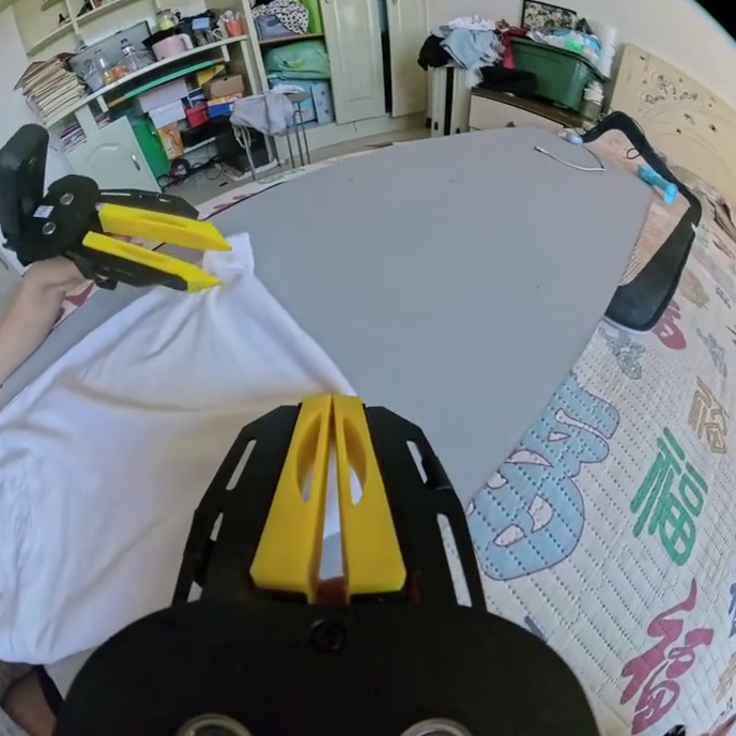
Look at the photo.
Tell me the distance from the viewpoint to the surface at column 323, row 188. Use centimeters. 43.8 cm
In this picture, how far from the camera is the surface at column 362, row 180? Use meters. 0.451 m
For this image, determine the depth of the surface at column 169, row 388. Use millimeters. 238 mm
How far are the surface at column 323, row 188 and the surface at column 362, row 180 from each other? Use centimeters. 6.6 cm
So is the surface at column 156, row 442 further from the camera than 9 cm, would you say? yes
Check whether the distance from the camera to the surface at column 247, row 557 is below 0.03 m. no
